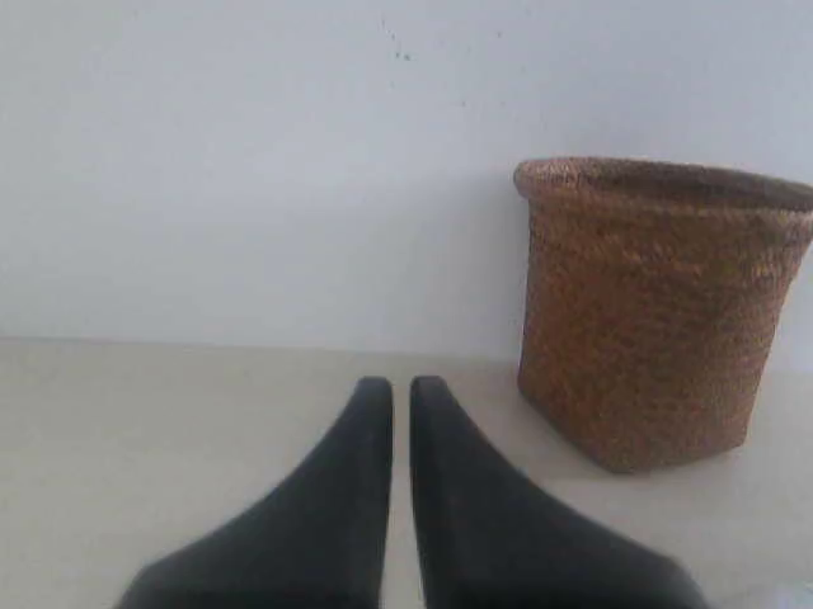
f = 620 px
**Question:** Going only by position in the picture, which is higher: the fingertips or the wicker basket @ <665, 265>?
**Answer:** the wicker basket @ <665, 265>

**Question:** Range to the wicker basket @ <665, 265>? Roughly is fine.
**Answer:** 46 centimeters

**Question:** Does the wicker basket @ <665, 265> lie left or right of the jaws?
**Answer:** right

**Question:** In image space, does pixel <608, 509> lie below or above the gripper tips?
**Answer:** below

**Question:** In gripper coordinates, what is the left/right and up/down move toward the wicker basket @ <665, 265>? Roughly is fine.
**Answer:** right by 19 centimeters, then down by 8 centimeters

